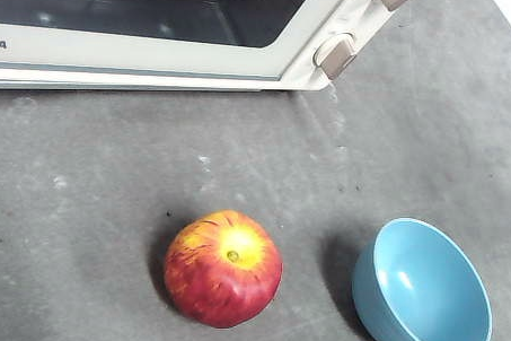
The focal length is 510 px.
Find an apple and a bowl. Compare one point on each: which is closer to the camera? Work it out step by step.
Apple: at (223, 268), depth ≈ 30.8 cm
Bowl: at (423, 291), depth ≈ 46.3 cm
Depths: 30.8 < 46.3
Closer: apple
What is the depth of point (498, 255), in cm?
58.0
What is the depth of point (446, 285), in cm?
45.3
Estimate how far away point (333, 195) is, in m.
0.491
